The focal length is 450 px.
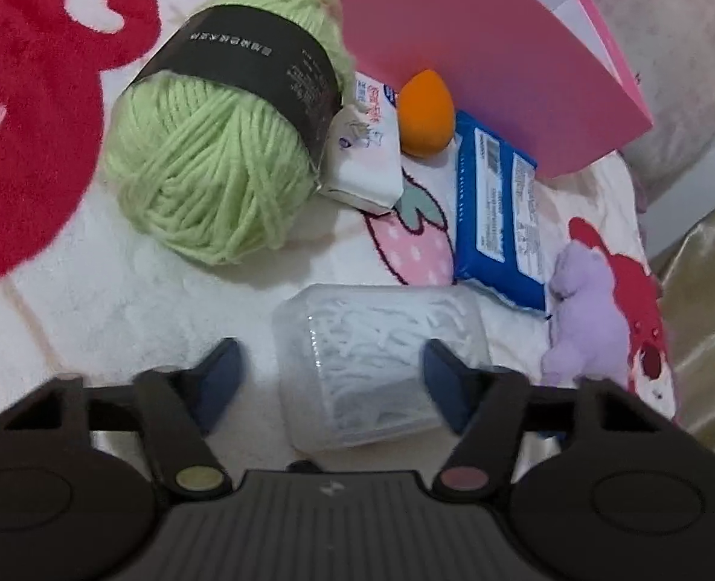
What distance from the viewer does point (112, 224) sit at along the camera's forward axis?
14.6 cm

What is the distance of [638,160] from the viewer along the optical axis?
1.799 ft

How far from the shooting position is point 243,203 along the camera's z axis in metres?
0.128

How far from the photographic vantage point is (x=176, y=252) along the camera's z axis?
0.159m

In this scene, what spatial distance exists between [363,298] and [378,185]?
67 mm

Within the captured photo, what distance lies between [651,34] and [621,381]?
41.1 centimetres

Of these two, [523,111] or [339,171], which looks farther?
[523,111]

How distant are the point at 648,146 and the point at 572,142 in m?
0.353

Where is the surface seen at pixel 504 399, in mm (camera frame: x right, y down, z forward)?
(31, 23, 89)

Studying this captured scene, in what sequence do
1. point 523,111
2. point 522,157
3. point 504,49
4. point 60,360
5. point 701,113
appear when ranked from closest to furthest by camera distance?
point 60,360 < point 504,49 < point 523,111 < point 522,157 < point 701,113

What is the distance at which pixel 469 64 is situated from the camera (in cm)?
24.4

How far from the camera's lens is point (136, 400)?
0.085 meters

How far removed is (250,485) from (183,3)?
24.1cm

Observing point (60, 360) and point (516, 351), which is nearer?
point (60, 360)

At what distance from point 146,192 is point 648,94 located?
1.959 feet

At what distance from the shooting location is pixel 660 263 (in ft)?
2.603

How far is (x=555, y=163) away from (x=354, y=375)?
10.34 inches

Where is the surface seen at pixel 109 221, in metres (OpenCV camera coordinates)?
(-0.090, -0.023, 0.145)

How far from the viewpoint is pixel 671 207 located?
2.661ft

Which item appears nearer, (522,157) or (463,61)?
(463,61)

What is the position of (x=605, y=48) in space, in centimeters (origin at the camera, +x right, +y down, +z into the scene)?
(22.9, -20.9, 31.8)

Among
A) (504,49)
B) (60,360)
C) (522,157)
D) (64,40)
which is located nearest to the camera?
(60,360)

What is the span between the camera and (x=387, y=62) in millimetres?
248
